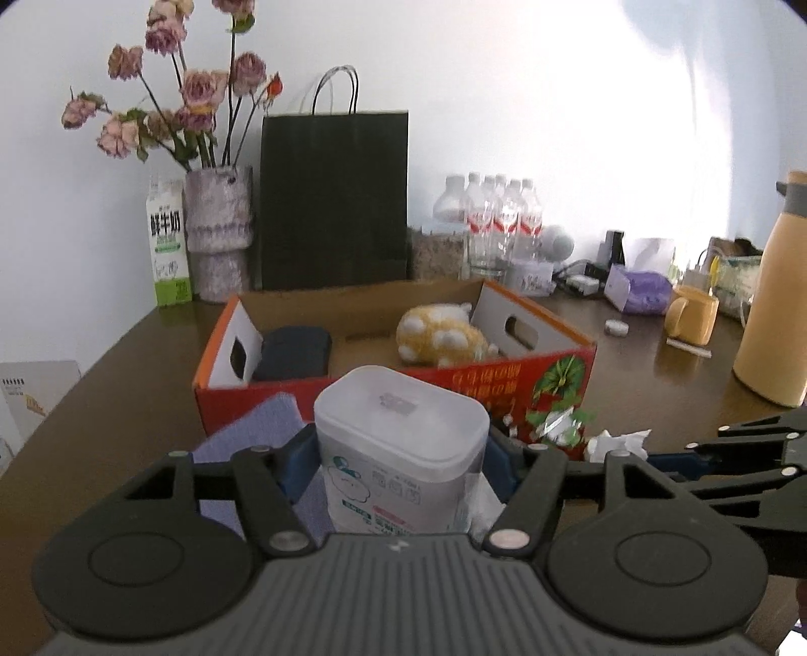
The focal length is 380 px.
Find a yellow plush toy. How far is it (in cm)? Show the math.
Location: (433, 335)
Edge pixels: (396, 340), (479, 331)
Apparent size = sqrt((479 - 396)^2 + (340 - 331)^2) = 83 px
True size: about 8.9 cm
Distance from the camera = focal length * true size / apparent size = 380 * 8.9 / 83 = 40.7 cm
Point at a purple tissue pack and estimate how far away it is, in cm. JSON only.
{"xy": [634, 292], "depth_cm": 60.5}
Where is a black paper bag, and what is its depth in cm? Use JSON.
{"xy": [332, 174], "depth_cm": 58.0}
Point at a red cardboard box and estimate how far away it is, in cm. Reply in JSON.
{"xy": [544, 363], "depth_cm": 28.9}
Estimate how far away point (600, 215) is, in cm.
80.4
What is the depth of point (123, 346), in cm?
44.6
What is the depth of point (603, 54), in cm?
63.5
